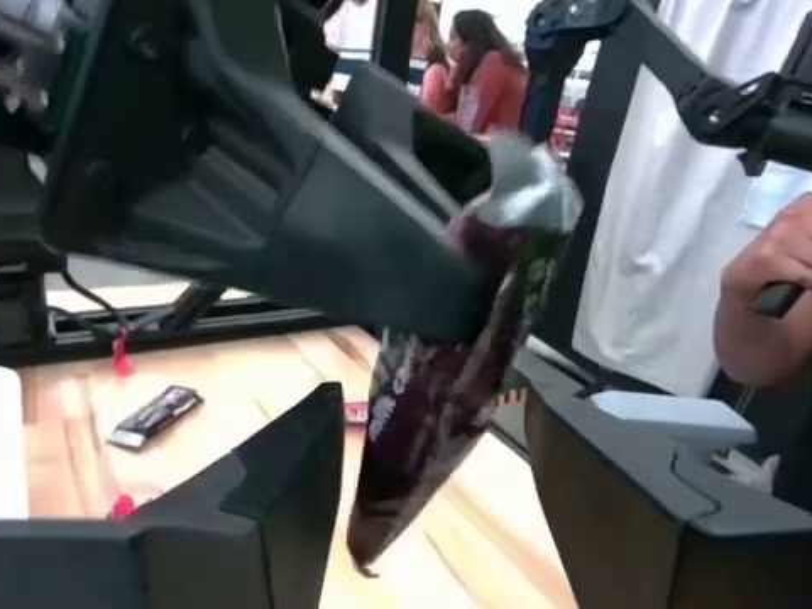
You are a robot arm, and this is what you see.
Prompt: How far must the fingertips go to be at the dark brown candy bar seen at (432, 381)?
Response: That's about 2.5 cm.

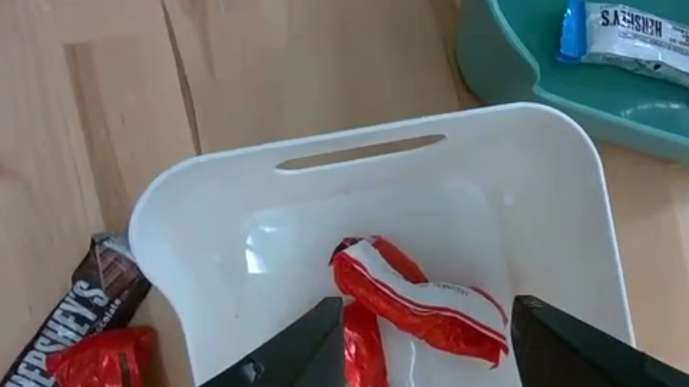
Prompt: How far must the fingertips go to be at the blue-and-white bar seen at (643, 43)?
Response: That's about 17.8 cm.

